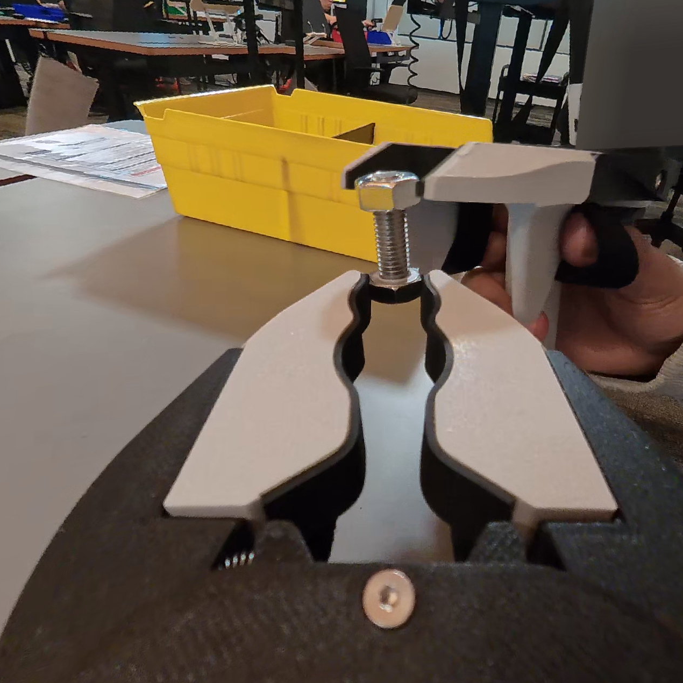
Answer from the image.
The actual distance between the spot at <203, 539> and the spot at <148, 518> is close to 9 millimeters.
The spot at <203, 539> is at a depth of 66 millimeters.
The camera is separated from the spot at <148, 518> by 69 millimeters.
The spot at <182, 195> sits 428 millimeters from the camera.
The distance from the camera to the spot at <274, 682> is 48 millimeters.
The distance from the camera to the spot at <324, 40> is 3467 millimeters.
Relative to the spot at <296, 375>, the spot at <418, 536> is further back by 99 millimeters.
